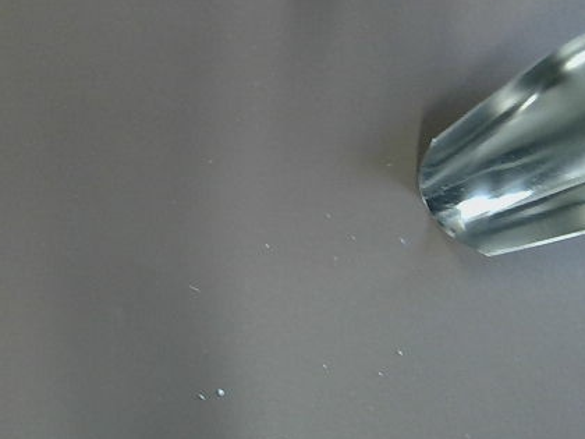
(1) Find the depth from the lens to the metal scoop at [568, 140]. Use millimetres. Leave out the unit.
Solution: 331
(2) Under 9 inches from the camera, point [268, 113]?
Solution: no
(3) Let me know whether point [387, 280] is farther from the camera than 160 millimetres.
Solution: yes
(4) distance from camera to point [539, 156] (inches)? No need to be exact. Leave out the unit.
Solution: 13
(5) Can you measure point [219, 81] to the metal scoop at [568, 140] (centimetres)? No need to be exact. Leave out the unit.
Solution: 19
